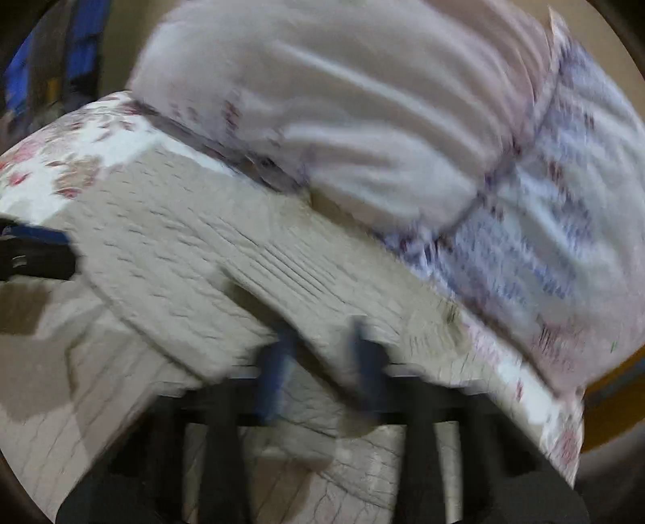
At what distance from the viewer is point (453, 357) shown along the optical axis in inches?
7.46

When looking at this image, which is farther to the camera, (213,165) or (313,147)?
(213,165)

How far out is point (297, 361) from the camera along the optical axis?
14.1 centimetres

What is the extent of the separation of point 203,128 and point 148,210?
0.430 feet

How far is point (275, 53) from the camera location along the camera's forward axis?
0.156 meters

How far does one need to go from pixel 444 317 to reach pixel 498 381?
0.101 meters

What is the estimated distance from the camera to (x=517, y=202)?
0.623ft

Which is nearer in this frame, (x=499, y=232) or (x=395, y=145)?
(x=395, y=145)

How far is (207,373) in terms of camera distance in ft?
0.402

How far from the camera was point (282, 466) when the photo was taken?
0.335ft

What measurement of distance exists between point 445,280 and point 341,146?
170 mm

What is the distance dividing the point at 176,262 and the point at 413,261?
210mm

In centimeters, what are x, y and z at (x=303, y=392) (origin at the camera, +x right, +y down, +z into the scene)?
(-1.1, 7.5, 13.0)

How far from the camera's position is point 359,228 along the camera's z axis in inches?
9.08

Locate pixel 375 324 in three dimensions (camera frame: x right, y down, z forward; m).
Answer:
(0.041, 0.048, 0.185)

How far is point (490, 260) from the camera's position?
218mm

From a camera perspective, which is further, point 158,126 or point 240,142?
point 158,126

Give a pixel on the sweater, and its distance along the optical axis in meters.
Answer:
(290, 274), 0.187 meters
